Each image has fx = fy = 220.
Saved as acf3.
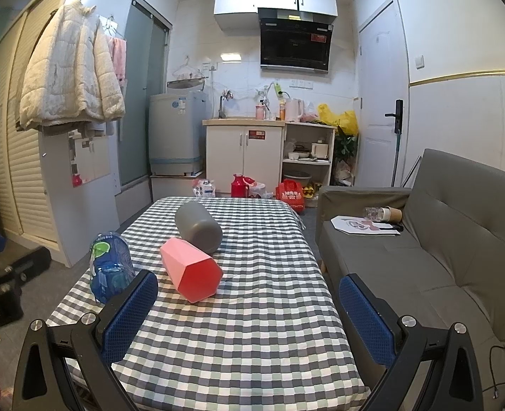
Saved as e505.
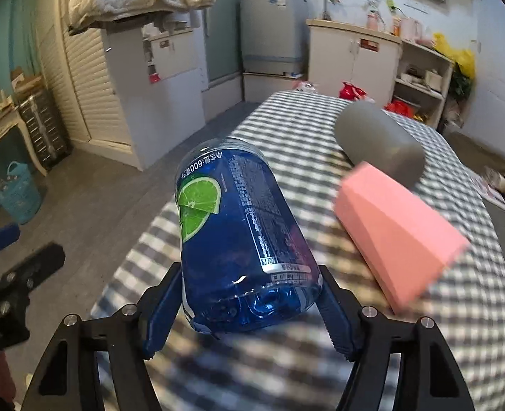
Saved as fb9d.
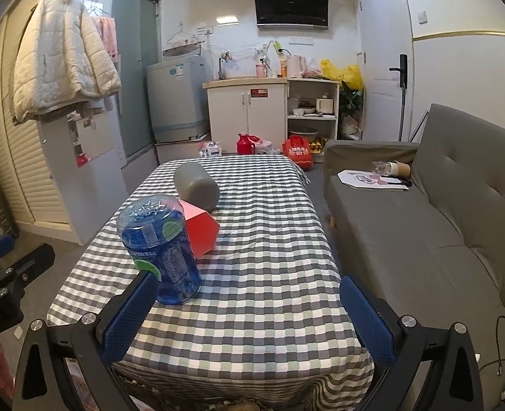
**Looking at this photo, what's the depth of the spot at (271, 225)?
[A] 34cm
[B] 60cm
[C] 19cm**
[A] 34cm

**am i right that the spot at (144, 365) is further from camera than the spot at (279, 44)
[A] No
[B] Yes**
[A] No

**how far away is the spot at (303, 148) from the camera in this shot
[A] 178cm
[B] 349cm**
[A] 178cm

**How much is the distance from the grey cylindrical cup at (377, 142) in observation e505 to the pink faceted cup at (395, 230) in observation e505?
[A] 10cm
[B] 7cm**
[A] 10cm

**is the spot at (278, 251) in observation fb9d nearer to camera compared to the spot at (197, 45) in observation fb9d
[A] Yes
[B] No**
[A] Yes

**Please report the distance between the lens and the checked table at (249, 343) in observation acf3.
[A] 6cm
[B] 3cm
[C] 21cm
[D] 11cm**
[C] 21cm

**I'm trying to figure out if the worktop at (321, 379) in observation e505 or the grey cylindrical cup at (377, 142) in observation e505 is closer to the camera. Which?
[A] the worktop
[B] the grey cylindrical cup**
[A] the worktop

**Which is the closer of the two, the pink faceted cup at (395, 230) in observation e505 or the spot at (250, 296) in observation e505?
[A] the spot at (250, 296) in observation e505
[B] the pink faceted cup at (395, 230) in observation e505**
[A] the spot at (250, 296) in observation e505

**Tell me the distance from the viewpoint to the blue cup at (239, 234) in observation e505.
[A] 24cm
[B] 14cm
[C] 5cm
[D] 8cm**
[D] 8cm

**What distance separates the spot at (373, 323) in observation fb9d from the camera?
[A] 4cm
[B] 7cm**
[B] 7cm

